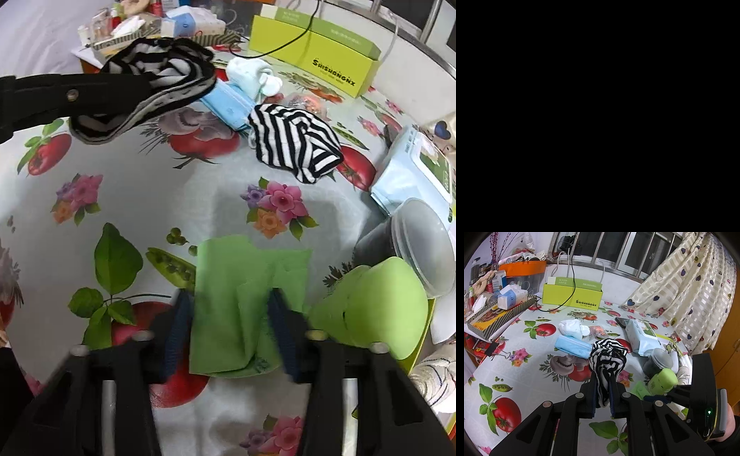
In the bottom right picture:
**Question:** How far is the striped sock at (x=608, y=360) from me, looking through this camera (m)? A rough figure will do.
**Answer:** Roughly 0.12 m.

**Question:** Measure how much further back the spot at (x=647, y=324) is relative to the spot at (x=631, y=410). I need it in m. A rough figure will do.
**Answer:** Roughly 0.28 m.

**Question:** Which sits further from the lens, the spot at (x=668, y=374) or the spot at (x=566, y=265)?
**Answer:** The spot at (x=566, y=265).

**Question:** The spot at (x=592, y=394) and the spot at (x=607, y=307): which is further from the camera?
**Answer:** The spot at (x=607, y=307).

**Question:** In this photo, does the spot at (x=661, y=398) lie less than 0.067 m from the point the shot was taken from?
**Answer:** No.

